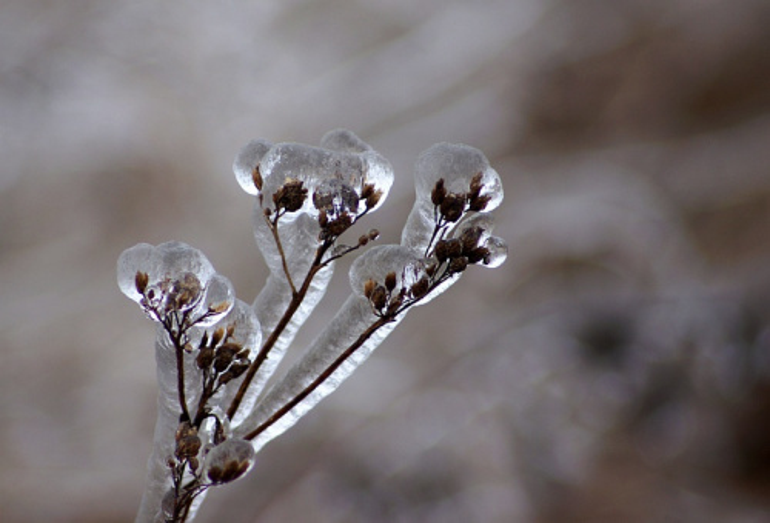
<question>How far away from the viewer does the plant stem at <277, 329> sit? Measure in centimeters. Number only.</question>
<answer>21.0</answer>
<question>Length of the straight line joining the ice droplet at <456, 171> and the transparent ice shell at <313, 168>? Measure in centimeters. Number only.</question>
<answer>2.4</answer>
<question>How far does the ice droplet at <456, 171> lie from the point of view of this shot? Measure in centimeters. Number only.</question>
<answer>21.0</answer>
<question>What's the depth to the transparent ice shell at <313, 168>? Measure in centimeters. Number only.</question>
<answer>20.4</answer>
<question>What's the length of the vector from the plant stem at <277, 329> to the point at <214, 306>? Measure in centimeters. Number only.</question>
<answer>1.2</answer>
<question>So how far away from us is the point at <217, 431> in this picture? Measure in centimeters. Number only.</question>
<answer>20.8</answer>
